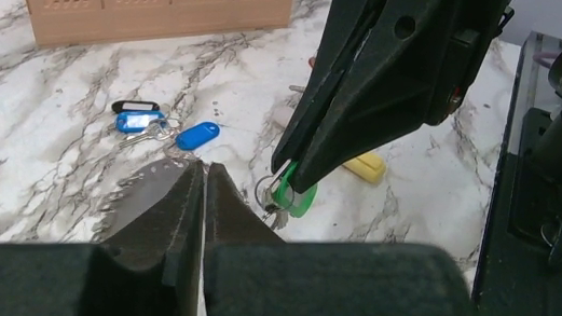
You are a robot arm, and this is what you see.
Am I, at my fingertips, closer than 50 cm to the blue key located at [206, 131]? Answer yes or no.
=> yes
